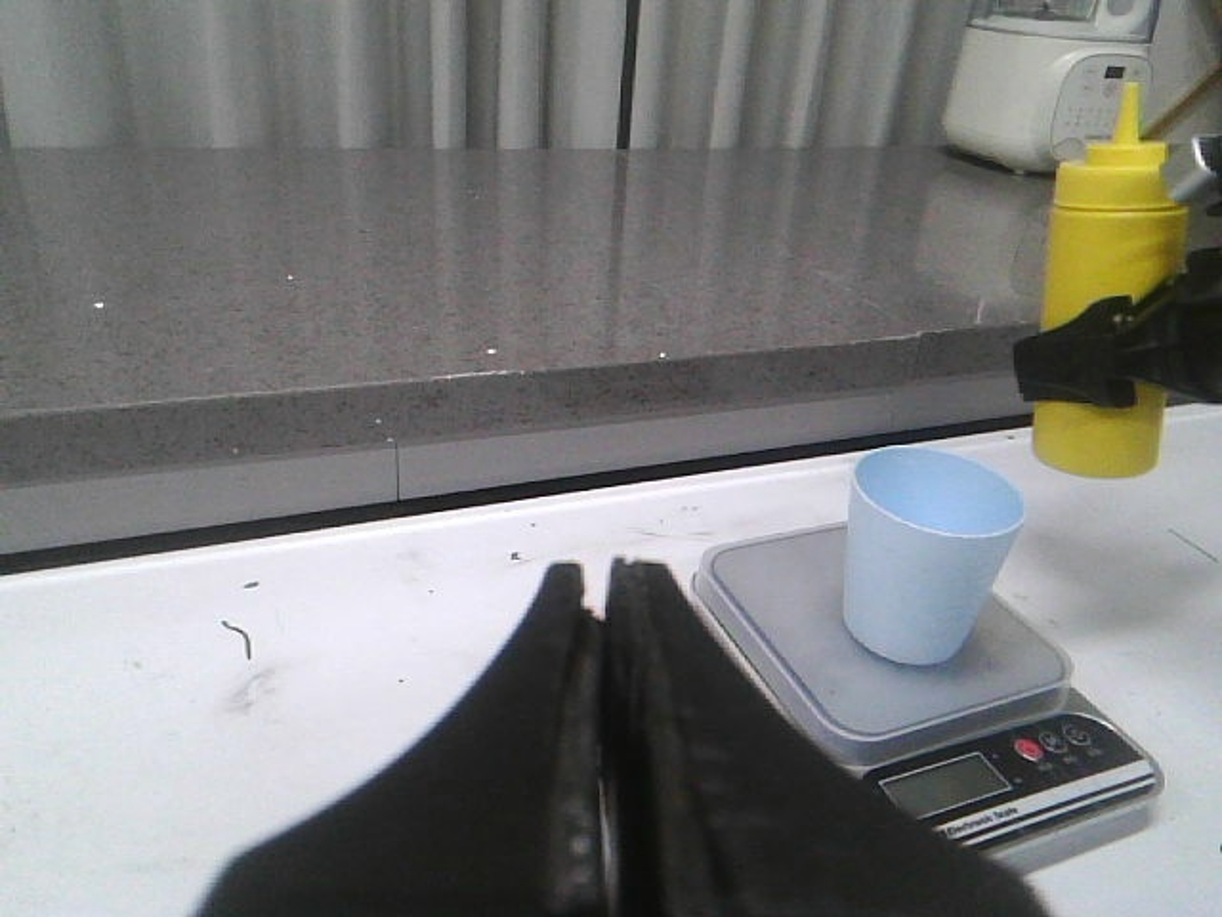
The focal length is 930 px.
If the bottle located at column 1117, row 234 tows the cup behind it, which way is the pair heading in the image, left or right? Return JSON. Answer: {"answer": "right"}
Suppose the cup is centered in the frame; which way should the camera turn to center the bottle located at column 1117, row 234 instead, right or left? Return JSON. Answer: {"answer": "right"}
